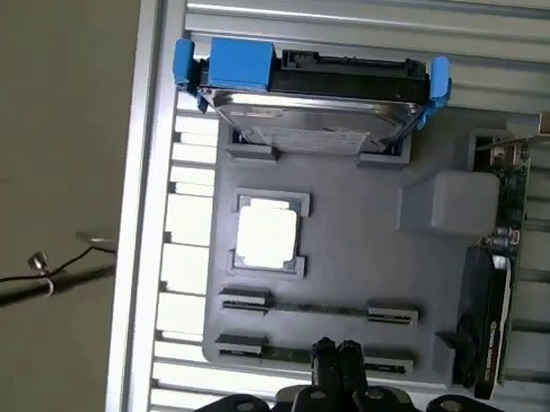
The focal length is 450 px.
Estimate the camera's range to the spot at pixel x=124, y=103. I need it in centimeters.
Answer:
126.5 cm
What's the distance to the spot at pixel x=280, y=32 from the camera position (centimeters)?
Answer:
35.4 cm
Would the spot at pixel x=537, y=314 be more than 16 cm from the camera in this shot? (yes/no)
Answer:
yes
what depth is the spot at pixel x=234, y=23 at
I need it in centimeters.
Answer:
35.9 cm
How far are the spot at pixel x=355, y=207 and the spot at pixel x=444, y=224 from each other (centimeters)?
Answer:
13.9 cm
